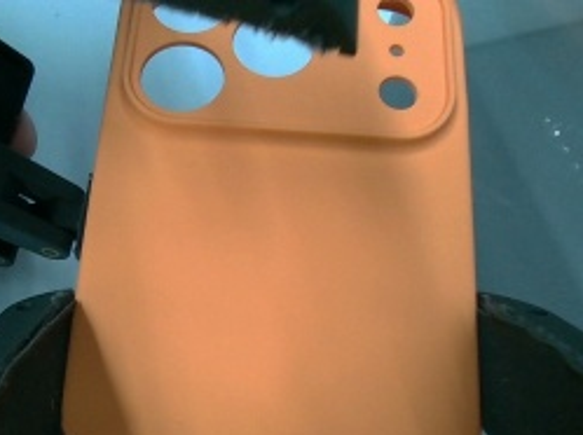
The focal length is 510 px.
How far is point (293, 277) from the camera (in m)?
0.083
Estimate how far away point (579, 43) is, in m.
0.198
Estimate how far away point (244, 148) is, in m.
0.087
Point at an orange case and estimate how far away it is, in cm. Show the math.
Pixel: (272, 389)
Endpoints: (80, 280), (474, 280)
Span in the image = 474 - 80 = 394 px
Real span ≈ 6.5 cm
Depth = focal length · real span / span in the image = 510 · 6.5 / 394 = 8.4 cm
